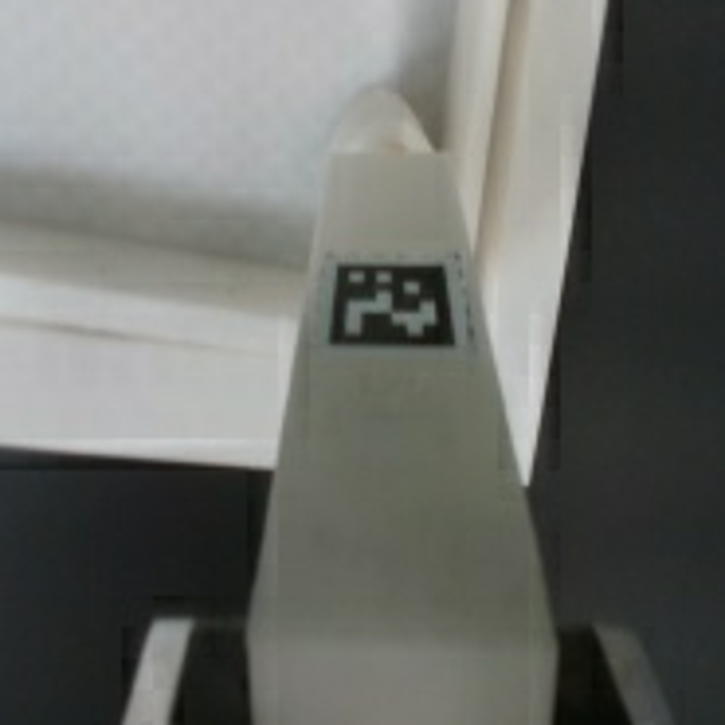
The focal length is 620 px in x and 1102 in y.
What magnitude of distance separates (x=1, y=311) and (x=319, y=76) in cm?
9.7

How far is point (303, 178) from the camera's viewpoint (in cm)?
19.2

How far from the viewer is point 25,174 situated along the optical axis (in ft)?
0.595

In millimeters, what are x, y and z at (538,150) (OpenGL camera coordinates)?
(49, 33, -172)

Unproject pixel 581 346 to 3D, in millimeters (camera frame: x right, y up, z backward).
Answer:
(77, 3, -219)

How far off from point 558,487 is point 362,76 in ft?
0.373

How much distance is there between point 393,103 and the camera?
18.1cm

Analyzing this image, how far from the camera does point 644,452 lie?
23.3 cm

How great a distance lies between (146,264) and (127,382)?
21mm

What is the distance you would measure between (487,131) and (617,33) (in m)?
0.057

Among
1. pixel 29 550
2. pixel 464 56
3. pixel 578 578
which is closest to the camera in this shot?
pixel 464 56

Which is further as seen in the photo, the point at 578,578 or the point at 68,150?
the point at 578,578

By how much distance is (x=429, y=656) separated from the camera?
66 millimetres

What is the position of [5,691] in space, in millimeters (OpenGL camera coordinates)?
(-128, -66, -221)

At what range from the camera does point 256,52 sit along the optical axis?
18.1cm

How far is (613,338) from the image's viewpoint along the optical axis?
0.220 m

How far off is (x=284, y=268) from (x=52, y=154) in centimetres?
7.1

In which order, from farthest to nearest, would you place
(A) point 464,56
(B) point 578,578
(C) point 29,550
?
(B) point 578,578, (C) point 29,550, (A) point 464,56

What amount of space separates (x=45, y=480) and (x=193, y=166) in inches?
3.14

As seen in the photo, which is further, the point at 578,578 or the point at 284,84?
the point at 578,578

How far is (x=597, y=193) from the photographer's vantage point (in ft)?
0.678

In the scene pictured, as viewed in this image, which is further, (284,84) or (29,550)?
(29,550)

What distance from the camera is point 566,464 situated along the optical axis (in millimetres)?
230
